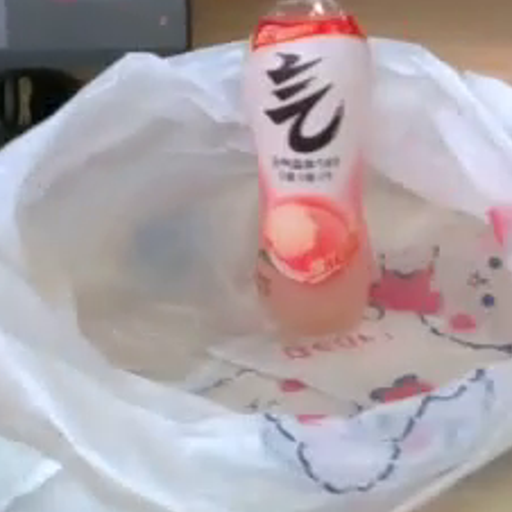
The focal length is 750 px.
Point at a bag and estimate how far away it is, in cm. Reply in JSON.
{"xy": [148, 454], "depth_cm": 31.5}
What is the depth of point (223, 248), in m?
0.49
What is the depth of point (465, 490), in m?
0.31
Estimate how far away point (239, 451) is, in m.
0.32
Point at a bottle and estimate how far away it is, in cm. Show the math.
Position in the image: (309, 62)
Edges: (254, 137), (363, 137)
Size in the image = 363 - 254 = 109 px
Physical size ≈ 5.6 cm
Depth = focal length × physical size / size in the image = 750 × 5.6 / 109 = 38.5 cm
